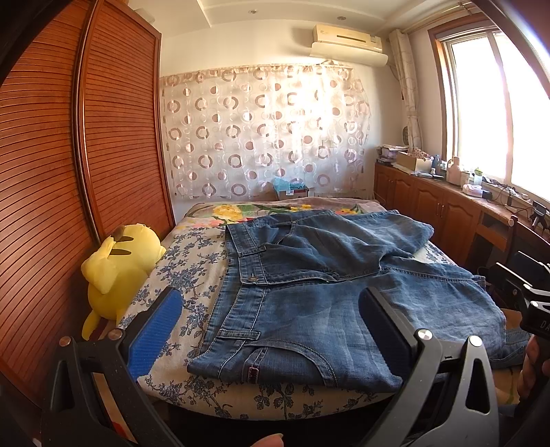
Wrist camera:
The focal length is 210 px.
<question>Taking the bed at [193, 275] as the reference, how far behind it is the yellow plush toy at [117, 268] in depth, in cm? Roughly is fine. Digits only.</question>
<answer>15</answer>
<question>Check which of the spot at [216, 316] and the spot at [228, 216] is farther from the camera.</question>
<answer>spot at [228, 216]</answer>
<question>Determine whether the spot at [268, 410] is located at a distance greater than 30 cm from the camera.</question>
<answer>No.</answer>
